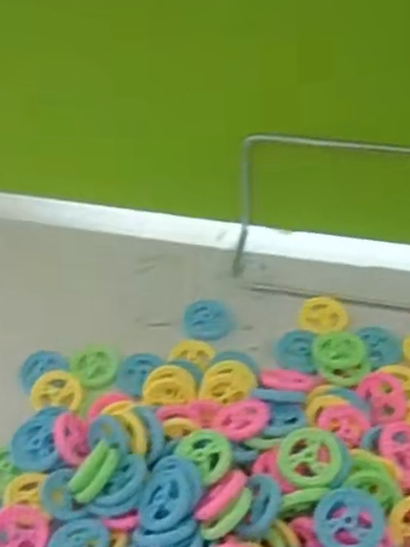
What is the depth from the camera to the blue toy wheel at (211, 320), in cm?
46.5
